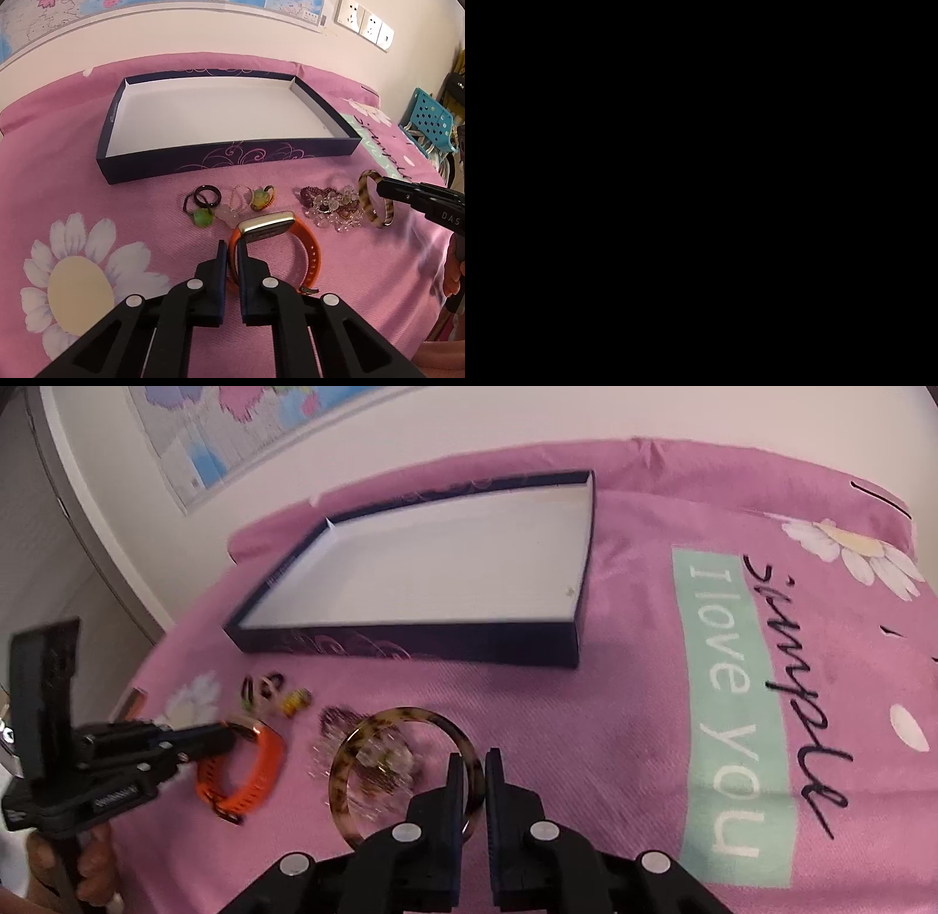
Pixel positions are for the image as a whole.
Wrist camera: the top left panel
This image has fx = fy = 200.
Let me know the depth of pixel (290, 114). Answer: 0.268 metres
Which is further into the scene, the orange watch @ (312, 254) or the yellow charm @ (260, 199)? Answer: The yellow charm
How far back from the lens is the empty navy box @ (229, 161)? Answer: 0.179 metres
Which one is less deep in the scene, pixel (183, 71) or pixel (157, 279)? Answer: Pixel (157, 279)
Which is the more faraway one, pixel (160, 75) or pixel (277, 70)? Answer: Pixel (277, 70)
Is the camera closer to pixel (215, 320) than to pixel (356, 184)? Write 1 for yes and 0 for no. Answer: 1
